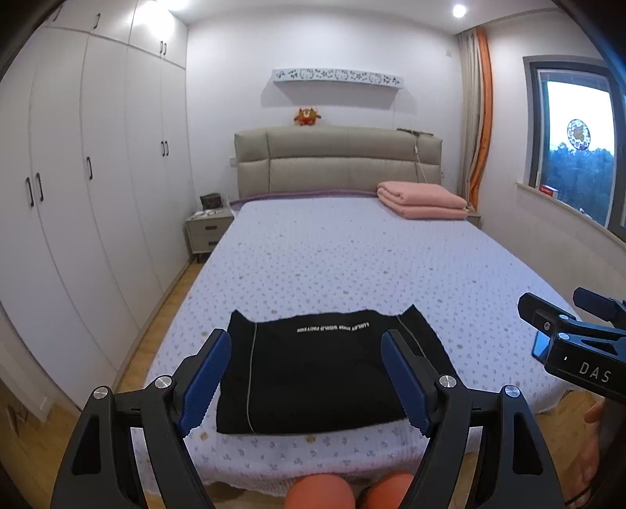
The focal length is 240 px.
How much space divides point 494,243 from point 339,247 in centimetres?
108.3

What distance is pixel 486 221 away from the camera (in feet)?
6.35

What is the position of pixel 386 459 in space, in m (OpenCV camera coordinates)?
(0.157, 0.400, 0.369)

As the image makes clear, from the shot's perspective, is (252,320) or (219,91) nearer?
(252,320)

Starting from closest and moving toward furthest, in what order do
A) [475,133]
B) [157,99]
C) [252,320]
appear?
[252,320] < [157,99] < [475,133]

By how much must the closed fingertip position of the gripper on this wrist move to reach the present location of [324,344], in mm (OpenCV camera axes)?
(36, 176, 513)

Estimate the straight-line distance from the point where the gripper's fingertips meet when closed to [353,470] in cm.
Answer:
43.8

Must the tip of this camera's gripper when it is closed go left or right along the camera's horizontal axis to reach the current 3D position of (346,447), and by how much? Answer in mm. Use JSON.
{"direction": "right", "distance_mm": 73}

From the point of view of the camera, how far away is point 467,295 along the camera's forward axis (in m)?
0.83

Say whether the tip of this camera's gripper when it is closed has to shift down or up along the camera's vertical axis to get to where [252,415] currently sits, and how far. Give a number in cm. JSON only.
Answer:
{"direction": "down", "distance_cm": 28.5}

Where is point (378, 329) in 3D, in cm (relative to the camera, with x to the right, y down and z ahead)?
(20.0, 18.4, 68.4)

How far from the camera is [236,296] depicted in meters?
0.85

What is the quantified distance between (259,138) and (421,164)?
1.48 meters

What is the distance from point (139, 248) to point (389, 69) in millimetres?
2659

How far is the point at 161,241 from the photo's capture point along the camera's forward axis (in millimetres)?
1588

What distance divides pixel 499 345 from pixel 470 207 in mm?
2037

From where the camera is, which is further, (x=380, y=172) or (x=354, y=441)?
(x=380, y=172)

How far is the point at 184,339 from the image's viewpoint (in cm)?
64.9

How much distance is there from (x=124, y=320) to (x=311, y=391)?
1255 mm

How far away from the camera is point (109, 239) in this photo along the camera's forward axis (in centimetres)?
97.6

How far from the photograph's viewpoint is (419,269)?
100.5 cm

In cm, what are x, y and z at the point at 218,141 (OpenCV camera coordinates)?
(-90.3, -122.7, 198.8)

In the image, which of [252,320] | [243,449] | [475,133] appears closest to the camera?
[243,449]

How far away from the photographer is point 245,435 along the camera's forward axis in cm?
41.2

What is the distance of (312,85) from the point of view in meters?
1.79

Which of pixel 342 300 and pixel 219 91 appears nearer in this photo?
pixel 342 300

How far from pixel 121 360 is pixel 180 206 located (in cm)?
140.9
